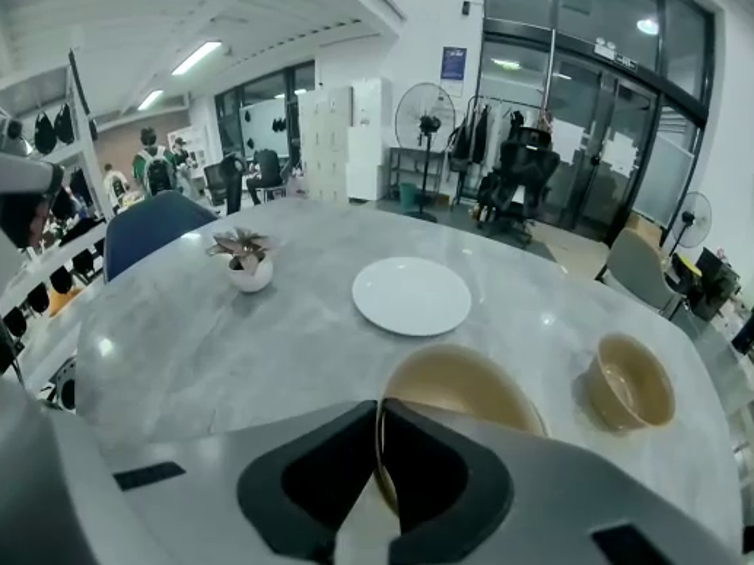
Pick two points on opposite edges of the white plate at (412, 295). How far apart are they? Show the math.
True size ~ 15.4 cm
Opposite edges: (352, 297), (471, 297)
Apparent size = 471 - 352 = 119 px
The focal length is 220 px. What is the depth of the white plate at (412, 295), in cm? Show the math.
Depth = focal length * true size / apparent size = 220 * 15.4 / 119 = 28.5 cm
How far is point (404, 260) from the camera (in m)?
0.337
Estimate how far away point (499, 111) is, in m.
1.952
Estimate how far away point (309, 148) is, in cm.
298.6
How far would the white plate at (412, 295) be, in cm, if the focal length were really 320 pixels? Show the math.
Depth = focal length * true size / apparent size = 320 * 15.4 / 119 = 41.4 cm
